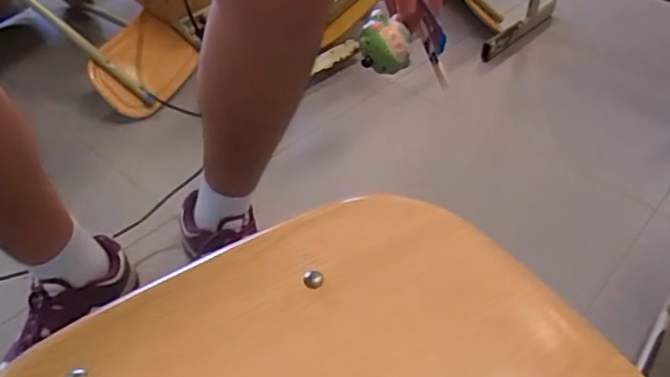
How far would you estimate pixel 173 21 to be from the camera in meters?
1.48

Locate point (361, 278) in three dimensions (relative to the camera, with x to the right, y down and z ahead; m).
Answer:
(0.018, 0.060, 0.395)

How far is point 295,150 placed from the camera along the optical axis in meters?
1.39

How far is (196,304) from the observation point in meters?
0.39

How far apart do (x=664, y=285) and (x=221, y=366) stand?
2.951 ft

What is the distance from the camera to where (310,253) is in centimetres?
40.9

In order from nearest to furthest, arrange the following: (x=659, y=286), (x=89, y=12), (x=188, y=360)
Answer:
(x=188, y=360)
(x=659, y=286)
(x=89, y=12)

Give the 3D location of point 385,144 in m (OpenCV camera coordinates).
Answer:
(0.122, -0.105, 1.400)

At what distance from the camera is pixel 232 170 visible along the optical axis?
2.451 feet

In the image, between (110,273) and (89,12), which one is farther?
(89,12)

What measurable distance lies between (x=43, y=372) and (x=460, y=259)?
0.875ft

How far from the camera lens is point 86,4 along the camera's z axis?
5.331 feet

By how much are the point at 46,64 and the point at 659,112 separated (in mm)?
1548

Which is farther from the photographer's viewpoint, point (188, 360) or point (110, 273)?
point (110, 273)

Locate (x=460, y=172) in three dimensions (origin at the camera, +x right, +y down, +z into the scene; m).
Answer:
(0.296, -0.038, 1.384)

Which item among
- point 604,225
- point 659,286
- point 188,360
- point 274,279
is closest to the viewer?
point 188,360

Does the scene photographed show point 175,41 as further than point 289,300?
Yes

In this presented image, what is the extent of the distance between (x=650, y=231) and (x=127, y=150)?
1044 millimetres

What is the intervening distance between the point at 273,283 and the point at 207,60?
33.6cm

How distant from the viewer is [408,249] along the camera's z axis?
0.42 meters

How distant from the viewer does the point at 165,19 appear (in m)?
1.42

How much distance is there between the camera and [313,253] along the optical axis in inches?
16.09

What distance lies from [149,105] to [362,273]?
99.3cm
